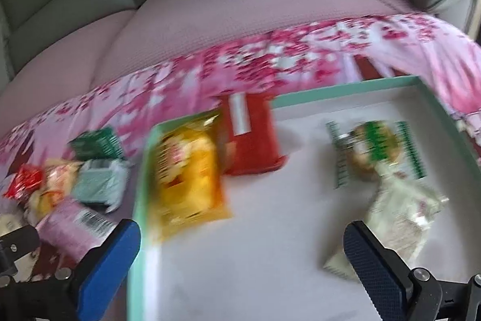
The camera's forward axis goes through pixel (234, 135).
Where is the yellow bread packet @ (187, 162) located with respect to the camera? Answer as x, y, z in centimeters, with axes x right, y down, z forward. Answer: -3.9, 1.0, 18.3
From the gripper camera's point of view, where exactly is the barcode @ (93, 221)? Please answer with x, y, z in centimeters using the axes x right, y down, z forward. Answer: -13.0, 6.5, 18.6
